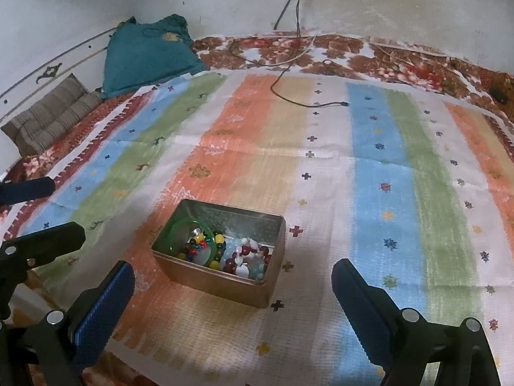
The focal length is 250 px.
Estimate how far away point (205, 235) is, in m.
0.363
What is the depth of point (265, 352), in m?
0.231
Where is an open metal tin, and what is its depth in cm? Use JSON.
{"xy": [275, 252], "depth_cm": 26.3}
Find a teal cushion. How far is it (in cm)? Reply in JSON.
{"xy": [147, 54], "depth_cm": 85.6}
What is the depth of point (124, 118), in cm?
68.6
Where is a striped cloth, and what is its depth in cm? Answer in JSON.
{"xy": [374, 190], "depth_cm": 37.4}
